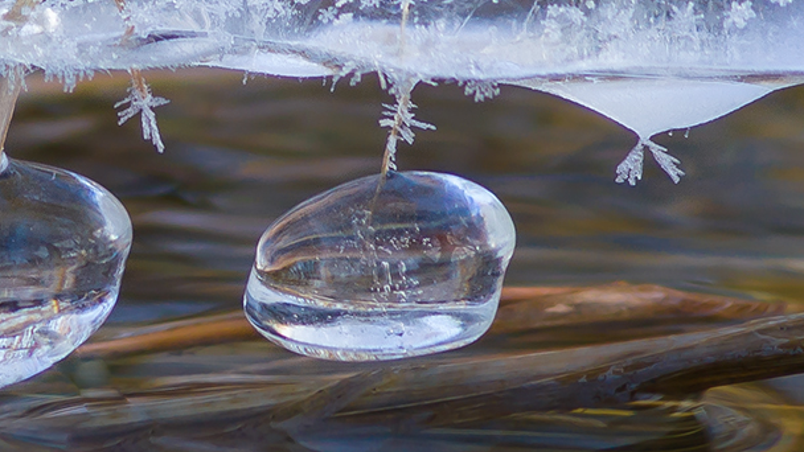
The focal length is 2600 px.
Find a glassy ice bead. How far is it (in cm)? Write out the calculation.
Location: (382, 268)
Edges: (245, 301), (513, 237)
Span in pixels = √((513 − 245)² + (301 − 237)²) = 276 px
True span ≈ 2.1 cm
Depth = focal length × true span / span in pixels = 2600 × 2.1 / 276 = 19.8 cm
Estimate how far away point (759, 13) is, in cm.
19.6
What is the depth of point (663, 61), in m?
0.195
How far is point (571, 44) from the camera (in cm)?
19.5
